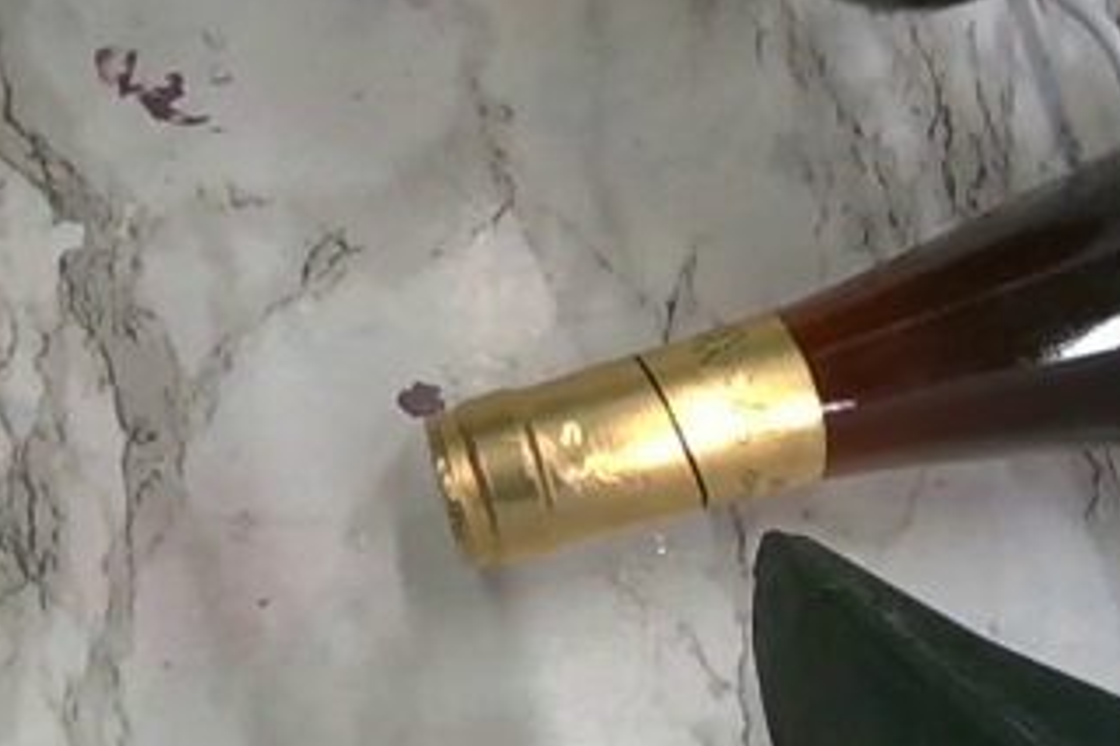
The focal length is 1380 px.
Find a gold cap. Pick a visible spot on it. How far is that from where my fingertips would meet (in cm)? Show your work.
Where the fingertips would meet: at (345, 575), depth ≈ 14.9 cm
Gold cap: at (705, 422), depth ≈ 22.2 cm
Ahead = object depth - fingertip depth = 22.2 - 14.9 = 7.3 cm
Right of the fingertips ≈ 5.5 cm
Down from the fingertips ≈ -1.5 cm
Straight-line distance = sqrt(ahead^2 + right^2 + down^2) = sqrt(7.3^2 + 5.5^2 + (-1.5)^2) = 9.3 cm
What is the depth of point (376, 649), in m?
0.260
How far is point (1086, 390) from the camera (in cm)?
22.0
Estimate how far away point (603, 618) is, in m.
0.263
